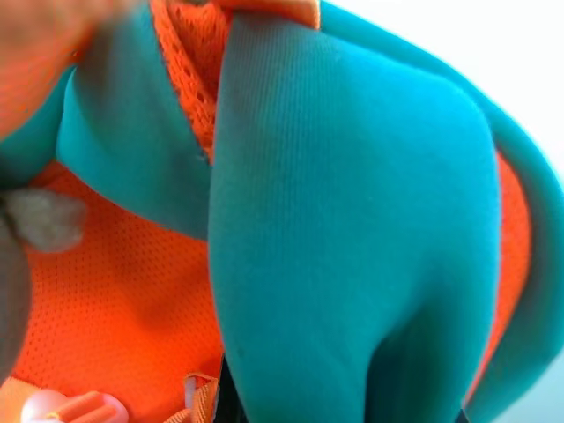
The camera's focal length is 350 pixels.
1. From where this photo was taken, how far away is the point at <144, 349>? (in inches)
Roughly 4.6 in.
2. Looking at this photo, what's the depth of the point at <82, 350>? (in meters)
Roughly 0.116 m.
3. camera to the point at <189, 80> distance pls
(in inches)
Roughly 2.9 in.
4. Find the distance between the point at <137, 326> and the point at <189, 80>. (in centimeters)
Roughly 8.4 cm.
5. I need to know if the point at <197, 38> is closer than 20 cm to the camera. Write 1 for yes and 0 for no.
1
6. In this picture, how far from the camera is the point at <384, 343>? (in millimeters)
Roughly 62 mm.
